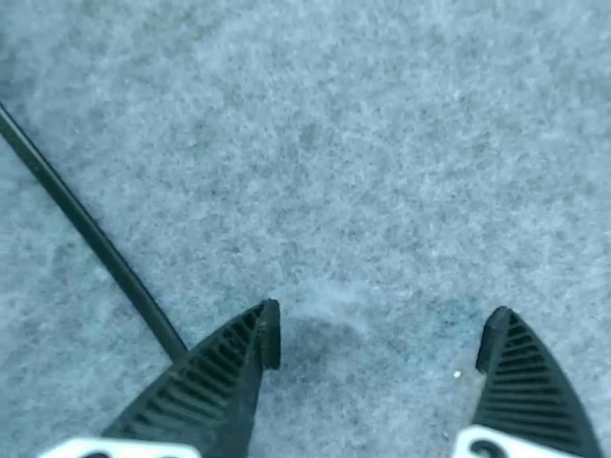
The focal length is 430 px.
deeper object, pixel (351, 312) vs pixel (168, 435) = pixel (351, 312)
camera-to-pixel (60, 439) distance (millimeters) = 125
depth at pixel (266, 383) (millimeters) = 124
